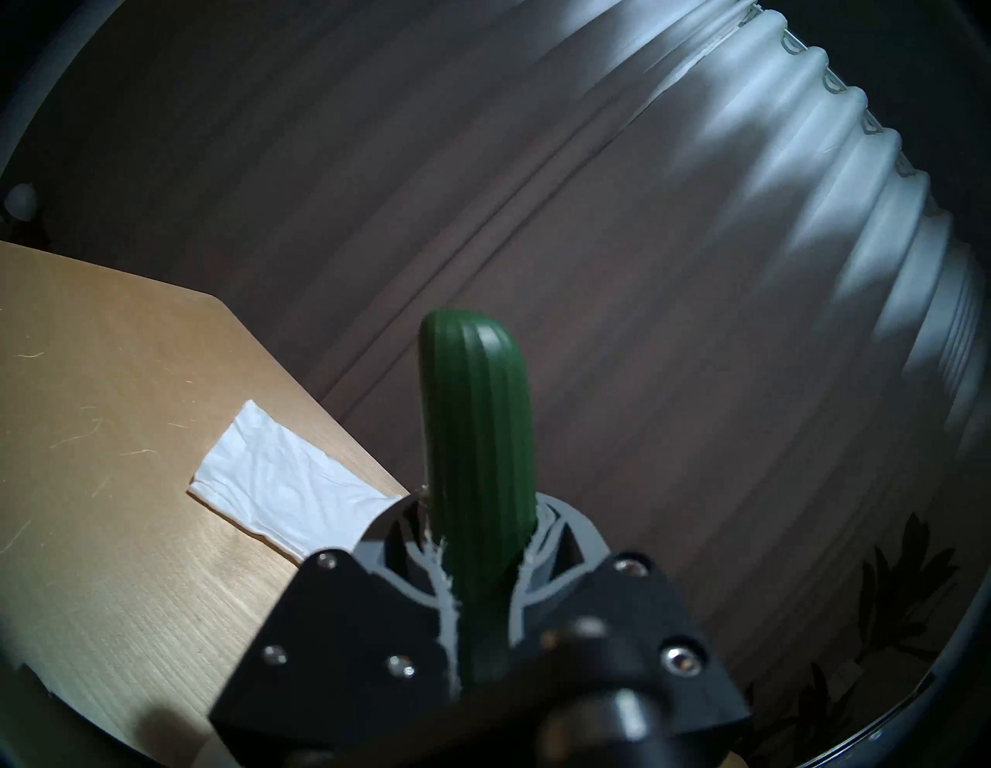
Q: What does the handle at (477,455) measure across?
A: ~2.7 centimetres.
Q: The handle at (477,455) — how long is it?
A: ~7.1 centimetres.
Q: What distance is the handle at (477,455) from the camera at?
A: ~8.9 centimetres.
